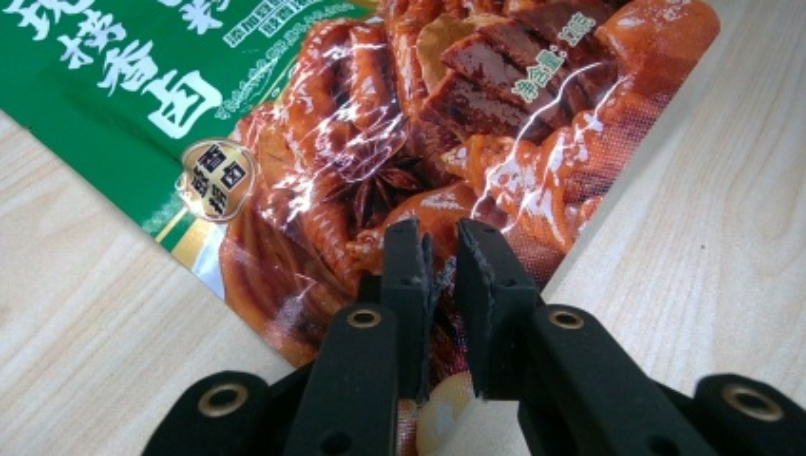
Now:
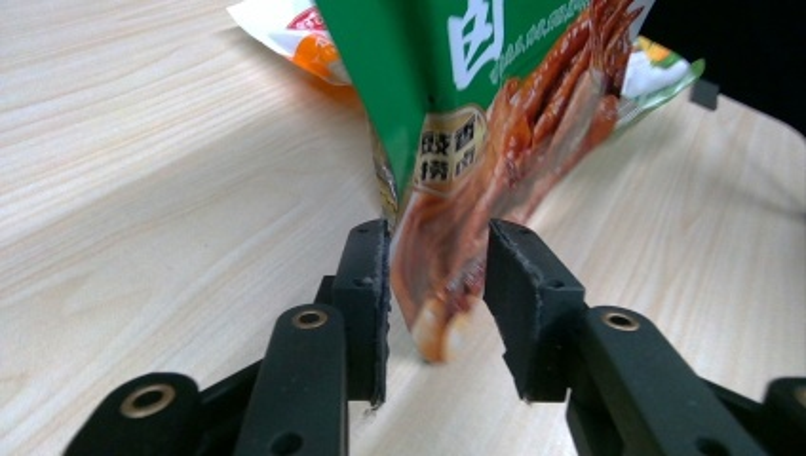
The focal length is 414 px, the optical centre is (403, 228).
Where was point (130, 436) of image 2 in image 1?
on the gripper
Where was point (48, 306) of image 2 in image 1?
[26, 229]
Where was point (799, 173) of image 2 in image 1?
out of view
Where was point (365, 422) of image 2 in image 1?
hidden
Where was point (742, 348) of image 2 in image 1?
out of view
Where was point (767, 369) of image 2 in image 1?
out of view
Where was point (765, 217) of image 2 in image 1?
out of view
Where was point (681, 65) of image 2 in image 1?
out of view
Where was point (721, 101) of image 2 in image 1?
out of view
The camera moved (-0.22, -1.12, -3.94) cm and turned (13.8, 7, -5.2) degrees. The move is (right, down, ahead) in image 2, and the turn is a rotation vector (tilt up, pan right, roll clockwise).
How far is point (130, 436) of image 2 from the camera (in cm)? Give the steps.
In image 1: it moves with the camera, so can't triangulate
Depth by eye: about 5.0 cm
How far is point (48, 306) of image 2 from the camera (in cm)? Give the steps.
In image 1: (26, 229)
Lens distortion: small
With the camera's turn undone = (26, 229) rotated by (-13.8, -7, 5.2) degrees = (-92, 295)
Disparity in x = -92 - 48 = -140 px
Pixels from centre = -92 - 403 = -495 px
Depth = (focal length * move right - pixels from centre * move ahead) / disparity = (414 * (-0.22) - (-495) * (-3.94)) / (-140) = (-91.08 - 1950.3) / (-140) = -2041.38 / (-140) = 14.6 cm
